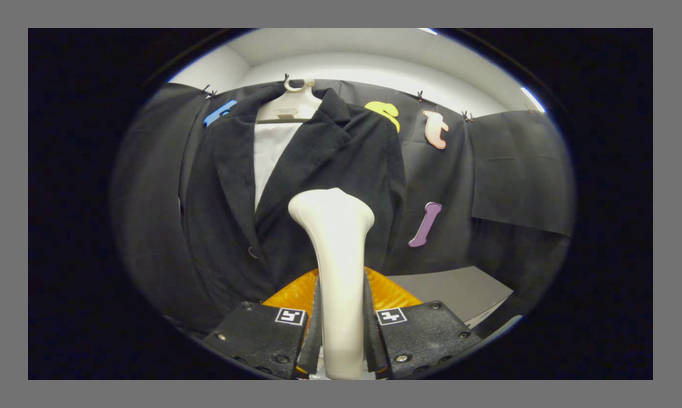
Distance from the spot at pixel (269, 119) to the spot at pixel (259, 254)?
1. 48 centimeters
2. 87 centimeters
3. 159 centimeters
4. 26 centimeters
4.
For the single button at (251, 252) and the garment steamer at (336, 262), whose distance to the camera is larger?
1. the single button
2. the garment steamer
1.
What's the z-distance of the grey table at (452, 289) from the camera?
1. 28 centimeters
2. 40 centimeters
2.
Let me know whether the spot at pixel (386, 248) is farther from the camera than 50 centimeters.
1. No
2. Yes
1.
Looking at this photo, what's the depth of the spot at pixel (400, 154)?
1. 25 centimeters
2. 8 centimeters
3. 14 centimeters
1.
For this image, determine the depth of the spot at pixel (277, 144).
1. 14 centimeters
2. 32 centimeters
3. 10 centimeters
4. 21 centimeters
4.
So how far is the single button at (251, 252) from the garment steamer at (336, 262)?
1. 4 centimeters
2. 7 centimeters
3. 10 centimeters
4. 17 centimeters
4.
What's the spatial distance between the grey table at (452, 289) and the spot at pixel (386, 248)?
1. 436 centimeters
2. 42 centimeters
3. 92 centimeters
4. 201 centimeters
2.
